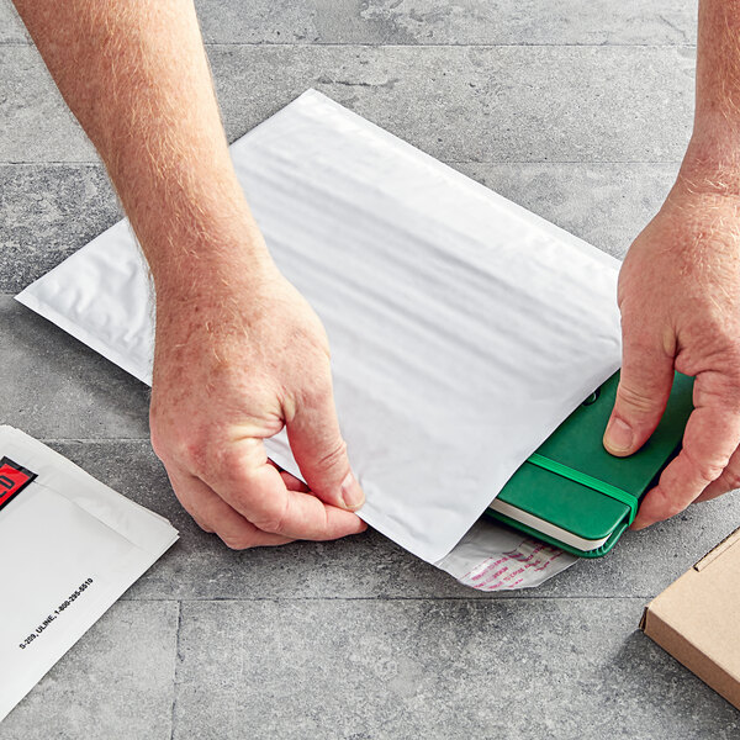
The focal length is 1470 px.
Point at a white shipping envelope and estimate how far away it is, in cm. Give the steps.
Position in the image: (392, 312)
Endpoints: (121, 223), (585, 396)
Apparent size = sqrt((585 - 121)^2 + (396 - 223)^2) = 495 px
True size: about 27.4 cm
Depth = focal length * true size / apparent size = 1470 * 27.4 / 495 = 81.4 cm
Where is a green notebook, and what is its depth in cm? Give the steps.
Position in the image: (590, 476)
Endpoints: (523, 530), (691, 392)
Apparent size = sqrt((691 - 523)^2 + (530 - 392)^2) = 217 px
True size: about 10.6 cm
Depth = focal length * true size / apparent size = 1470 * 10.6 / 217 = 71.8 cm
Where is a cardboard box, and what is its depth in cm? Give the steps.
Position in the image: (703, 619)
Endpoints: (704, 555), (704, 682)
Apparent size = 682 - 555 = 127 px
True size: about 5.9 cm
Depth = focal length * true size / apparent size = 1470 * 5.9 / 127 = 68.3 cm
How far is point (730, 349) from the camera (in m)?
0.684
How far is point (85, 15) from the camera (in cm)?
70.4
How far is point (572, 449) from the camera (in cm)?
73.5
